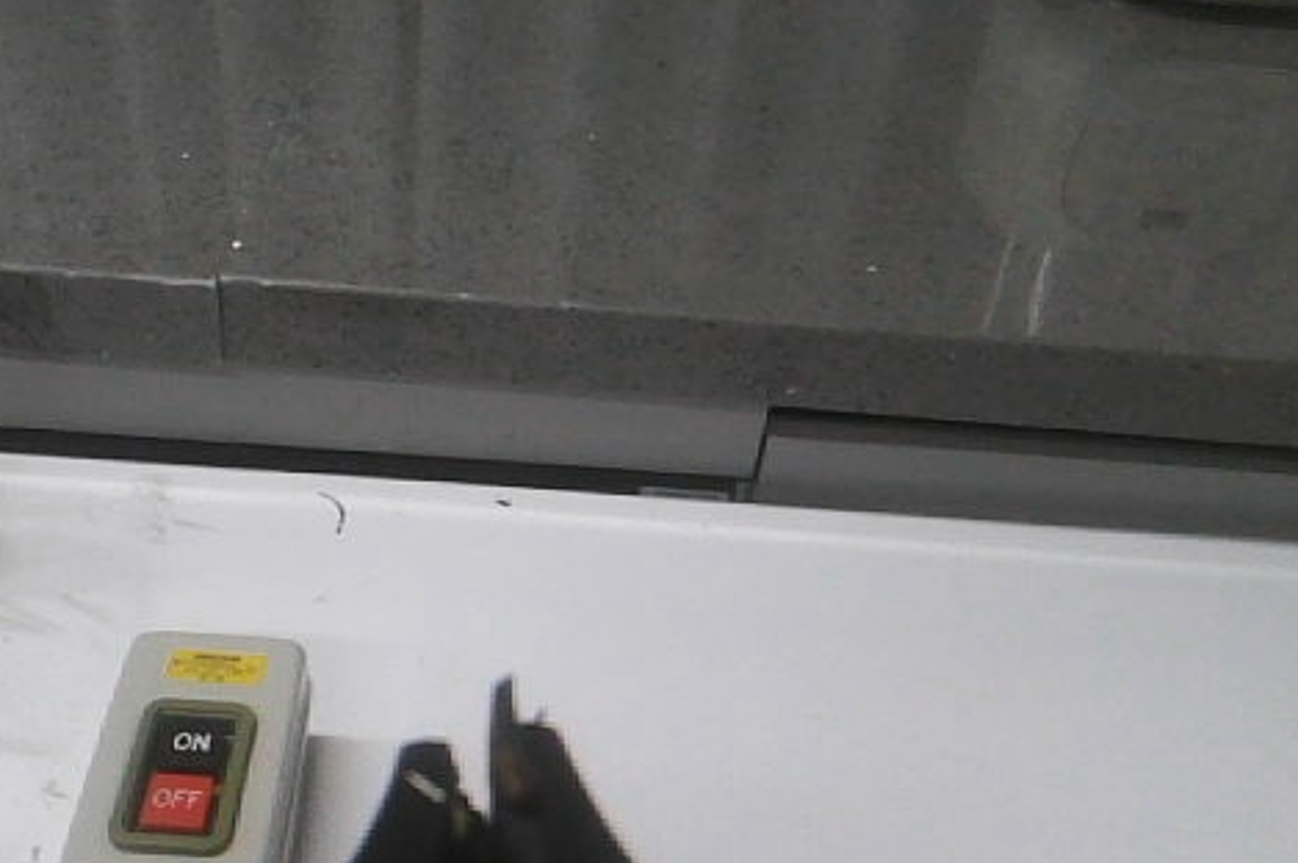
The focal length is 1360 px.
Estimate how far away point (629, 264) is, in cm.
54.8
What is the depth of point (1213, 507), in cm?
57.8
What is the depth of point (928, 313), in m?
0.528
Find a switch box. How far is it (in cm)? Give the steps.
Pixel: (175, 858)
Endpoints: (78, 799), (291, 831)
Span in the image = sqrt((291 - 78)**2 + (831 - 799)**2) = 215 px
Physical span ~ 5.9 cm
Depth = focal length * physical span / span in the image = 1360 * 5.9 / 215 = 37.3 cm
